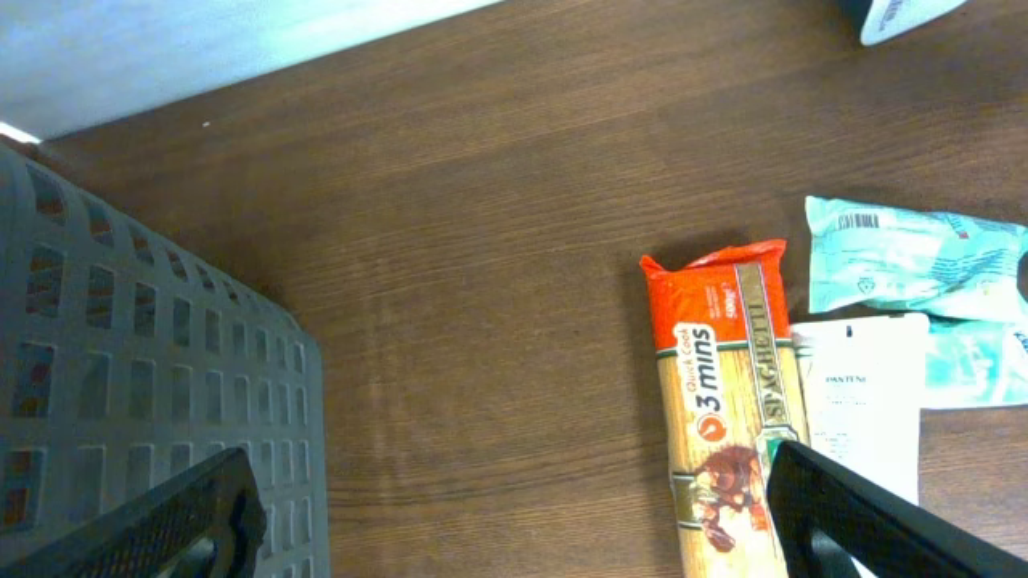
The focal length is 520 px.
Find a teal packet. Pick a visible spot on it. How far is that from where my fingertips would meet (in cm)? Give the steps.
Where the fingertips would meet: at (510, 474), depth ≈ 9.5 cm
Teal packet: at (901, 259), depth ≈ 32.1 cm
Forward = object depth - fingertip depth = 32.1 - 9.5 = 22.6 cm
Right of the fingertips ≈ 24.1 cm
Down from the fingertips ≈ -5.3 cm
Straight-line distance = √(forward² + right² + down²) = √(22.6² + 24.1² + (-5.3)²) = 33.5 cm
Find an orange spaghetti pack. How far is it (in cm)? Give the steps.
Position in the image: (726, 358)
Edge pixels: (667, 422), (802, 405)
Size in pixels = √((802 - 667)² + (422 - 405)²) = 136 px
True size ≈ 8.1 cm
Depth = focal length · true size / size in pixels = 520 · 8.1 / 136 = 31.0 cm
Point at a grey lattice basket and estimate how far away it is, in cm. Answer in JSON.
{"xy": [163, 366], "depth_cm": 23.2}
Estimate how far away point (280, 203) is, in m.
0.467
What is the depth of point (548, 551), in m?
0.348
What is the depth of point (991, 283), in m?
0.305
